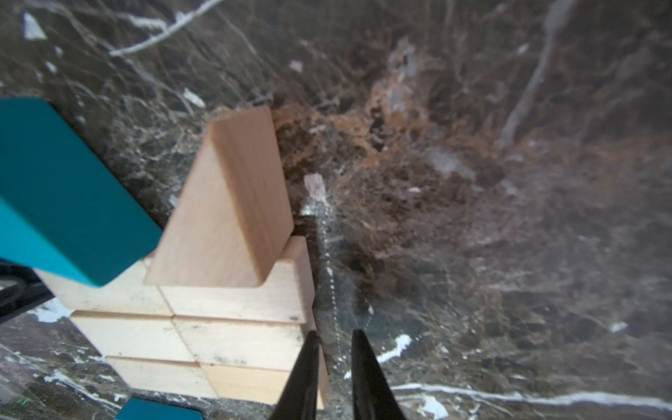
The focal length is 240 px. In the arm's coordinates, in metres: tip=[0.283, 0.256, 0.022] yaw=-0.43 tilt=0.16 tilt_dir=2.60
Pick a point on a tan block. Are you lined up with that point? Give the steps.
Tan block: at (152, 375)
Spot straight below the gripper: (340, 315)
Error right in the picture ≈ -0.102 m
Error up in the picture ≈ -0.044 m
Picture right, in the arm's axes = (cos(yaw), sin(yaw)) = (cos(-0.43), sin(-0.43)) = (0.909, -0.417)
Picture up, in the arm's axes = (-sin(yaw), cos(yaw)) = (0.417, 0.909)
Move = error right × picture right + error up × picture up = -0.102 × (0.909, -0.417) + (-0.044) × (0.417, 0.909) = (-0.111, 0.003) m
Target = tip + move = (0.283, 0.256) + (-0.111, 0.003) = (0.172, 0.259) m
Length of the move = √((-0.111)² + 0.003²) = 0.111 m
Lined up (within 0.02 m)? 0.111 ≥ 0.02, so no
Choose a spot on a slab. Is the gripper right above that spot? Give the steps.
Slab: at (124, 336)
Spot straight below the gripper: (340, 315)
Error right in the picture ≈ -0.103 m
Error up in the picture ≈ -0.013 m
Picture right, in the arm's axes = (cos(yaw), sin(yaw)) = (cos(-0.43), sin(-0.43)) = (0.909, -0.417)
Picture up, in the arm's axes = (-sin(yaw), cos(yaw)) = (0.417, 0.909)
Move = error right × picture right + error up × picture up = -0.103 × (0.909, -0.417) + (-0.013) × (0.417, 0.909) = (-0.099, 0.031) m
Target = tip + move = (0.283, 0.256) + (-0.099, 0.031) = (0.184, 0.287) m
Length of the move = √((-0.099)² + 0.031²) = 0.104 m
Lined up (within 0.02 m)? 0.104 ≥ 0.02, so no
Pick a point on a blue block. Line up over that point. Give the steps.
Blue block: at (75, 228)
Spot straight below the gripper: (340, 315)
Error right in the picture ≈ -0.080 m
Error up in the picture ≈ 0.051 m
Picture right, in the arm's axes = (cos(yaw), sin(yaw)) = (cos(-0.43), sin(-0.43)) = (0.909, -0.417)
Picture up, in the arm's axes = (-sin(yaw), cos(yaw)) = (0.417, 0.909)
Move = error right × picture right + error up × picture up = -0.080 × (0.909, -0.417) + 0.051 × (0.417, 0.909) = (-0.051, 0.080) m
Target = tip + move = (0.283, 0.256) + (-0.051, 0.080) = (0.232, 0.336) m
Length of the move = √((-0.051)² + 0.080²) = 0.095 m
Lined up before the move (within 0.02 m)? 0.095 ≥ 0.02, so no
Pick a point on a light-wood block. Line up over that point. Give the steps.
Light-wood block: at (229, 226)
Spot straight below the gripper: (340, 315)
Error right in the picture ≈ -0.023 m
Error up in the picture ≈ 0.060 m
Picture right, in the arm's axes = (cos(yaw), sin(yaw)) = (cos(-0.43), sin(-0.43)) = (0.909, -0.417)
Picture up, in the arm's axes = (-sin(yaw), cos(yaw)) = (0.417, 0.909)
Move = error right × picture right + error up × picture up = -0.023 × (0.909, -0.417) + 0.060 × (0.417, 0.909) = (0.004, 0.064) m
Target = tip + move = (0.283, 0.256) + (0.004, 0.064) = (0.287, 0.320) m
Length of the move = √(0.004² + 0.064²) = 0.064 m
Lined up before the move (within 0.02 m)? 0.064 ≥ 0.02, so no
